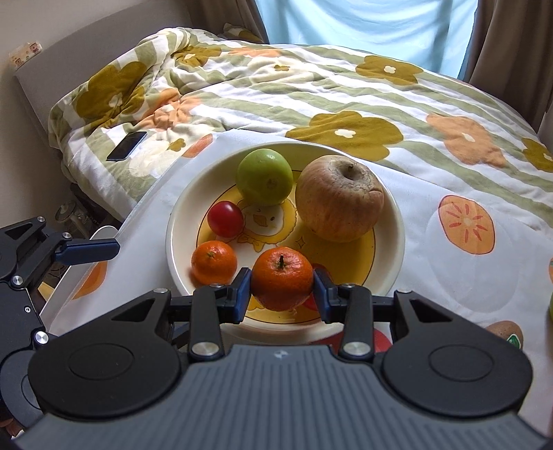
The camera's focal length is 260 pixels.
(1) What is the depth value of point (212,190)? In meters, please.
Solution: 0.253 meters.
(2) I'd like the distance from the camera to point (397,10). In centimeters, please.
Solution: 92.6 centimeters.
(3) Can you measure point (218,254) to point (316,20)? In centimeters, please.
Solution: 150.9 centimeters.
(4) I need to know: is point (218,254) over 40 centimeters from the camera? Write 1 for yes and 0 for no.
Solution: 0
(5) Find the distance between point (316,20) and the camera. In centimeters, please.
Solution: 115.4 centimeters.
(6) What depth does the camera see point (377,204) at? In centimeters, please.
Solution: 18.4 centimeters.
